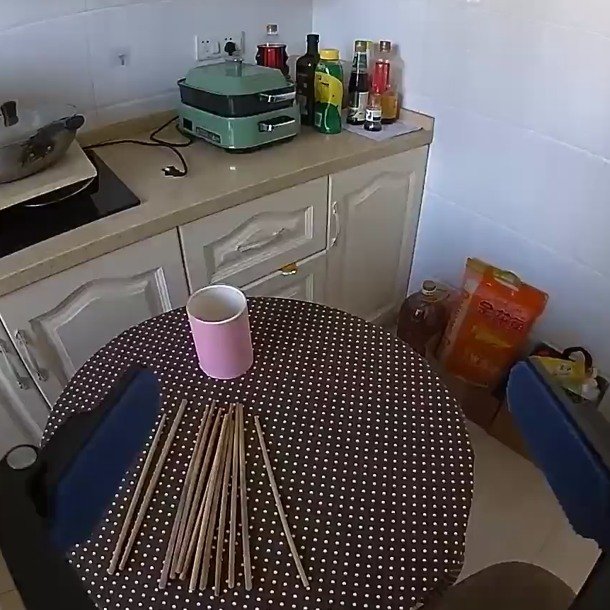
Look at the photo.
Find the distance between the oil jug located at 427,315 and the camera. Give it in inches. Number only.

57.4

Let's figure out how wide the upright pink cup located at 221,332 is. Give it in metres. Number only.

0.078

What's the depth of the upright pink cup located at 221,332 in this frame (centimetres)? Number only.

54.4

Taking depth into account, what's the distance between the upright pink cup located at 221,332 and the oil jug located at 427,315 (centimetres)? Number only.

103.4

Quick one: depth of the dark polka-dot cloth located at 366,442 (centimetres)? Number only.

48.9

